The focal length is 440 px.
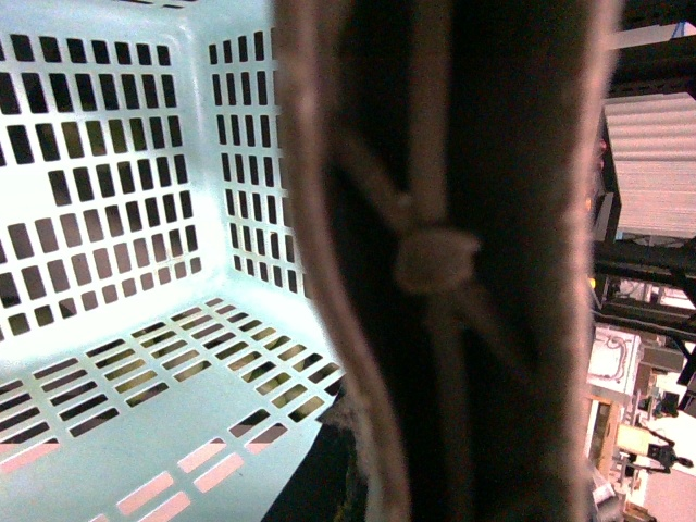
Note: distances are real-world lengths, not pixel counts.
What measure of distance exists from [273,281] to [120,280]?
4.10 inches

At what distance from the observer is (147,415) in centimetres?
23.5

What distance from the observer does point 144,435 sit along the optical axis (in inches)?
8.81

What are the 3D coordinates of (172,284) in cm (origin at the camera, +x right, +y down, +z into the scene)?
(-13.1, 1.3, 32.5)

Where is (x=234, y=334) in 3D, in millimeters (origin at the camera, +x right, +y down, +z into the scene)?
(-78, 47, 302)

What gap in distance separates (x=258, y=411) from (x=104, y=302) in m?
0.137

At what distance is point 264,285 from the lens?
33.0cm

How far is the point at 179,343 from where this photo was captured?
0.948 ft

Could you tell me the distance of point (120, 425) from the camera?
0.229 metres

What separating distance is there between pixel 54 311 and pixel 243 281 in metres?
0.126

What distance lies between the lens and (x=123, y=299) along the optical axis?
300 millimetres

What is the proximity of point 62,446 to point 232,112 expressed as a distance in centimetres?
21.6

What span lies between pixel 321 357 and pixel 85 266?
162 mm

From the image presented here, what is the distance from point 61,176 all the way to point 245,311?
14.4cm

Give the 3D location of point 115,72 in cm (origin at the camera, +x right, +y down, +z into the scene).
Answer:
(-13.8, -11.6, 25.7)

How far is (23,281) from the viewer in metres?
0.252

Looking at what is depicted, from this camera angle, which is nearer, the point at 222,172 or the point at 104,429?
the point at 104,429

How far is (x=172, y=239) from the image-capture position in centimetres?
31.7

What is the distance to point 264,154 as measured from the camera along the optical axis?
0.281 m
